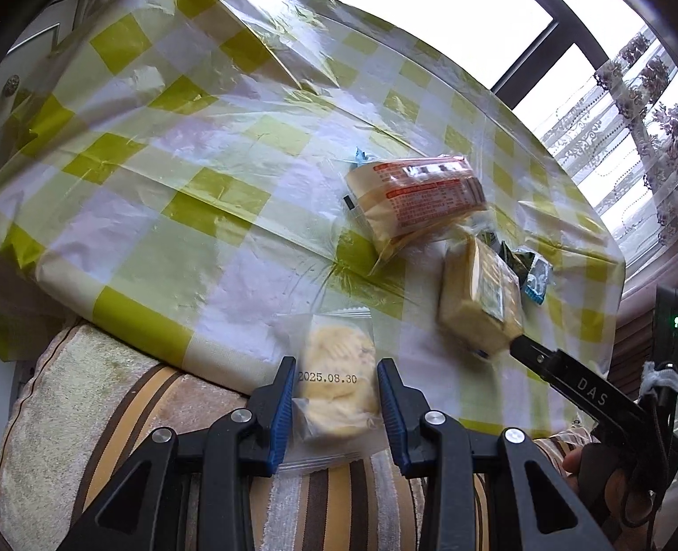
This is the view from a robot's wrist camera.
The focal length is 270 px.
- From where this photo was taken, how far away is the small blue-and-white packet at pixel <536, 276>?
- 27.0 centimeters.
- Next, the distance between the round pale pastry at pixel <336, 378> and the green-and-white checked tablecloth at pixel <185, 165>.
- 17.3 centimeters.
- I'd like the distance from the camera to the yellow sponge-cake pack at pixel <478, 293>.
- 17.0 centimeters.
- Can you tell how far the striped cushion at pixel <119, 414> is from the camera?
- 6.9 centimeters.
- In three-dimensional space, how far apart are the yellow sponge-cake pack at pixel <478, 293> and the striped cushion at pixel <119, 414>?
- 21.1 centimeters.
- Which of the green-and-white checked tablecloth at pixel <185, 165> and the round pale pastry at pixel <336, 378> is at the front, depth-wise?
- The round pale pastry.
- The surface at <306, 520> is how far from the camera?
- 7.1 centimeters.
